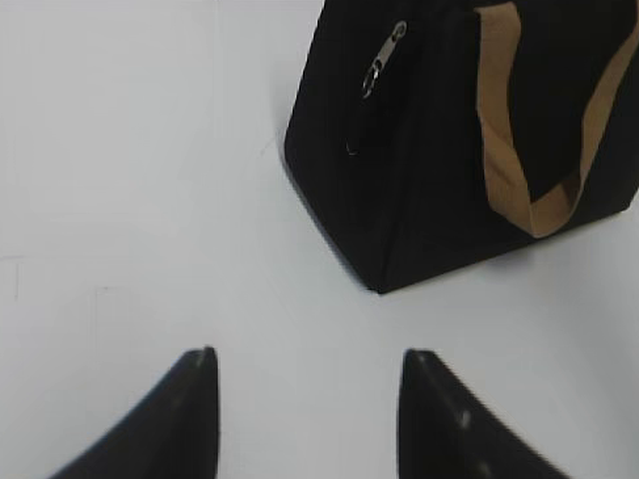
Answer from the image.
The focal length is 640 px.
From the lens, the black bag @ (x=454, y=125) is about 34.0 cm away.
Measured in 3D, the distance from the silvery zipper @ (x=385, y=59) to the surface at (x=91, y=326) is 23.8 cm.
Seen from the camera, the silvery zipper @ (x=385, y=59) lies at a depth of 34.5 cm.
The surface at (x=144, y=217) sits 45.7 cm from the camera.
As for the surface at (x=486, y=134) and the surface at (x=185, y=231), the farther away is the surface at (x=185, y=231).
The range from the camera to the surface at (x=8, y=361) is 37.9 cm.
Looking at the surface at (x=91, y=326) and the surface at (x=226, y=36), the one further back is the surface at (x=226, y=36).
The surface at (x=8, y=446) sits 34.8 cm from the camera.
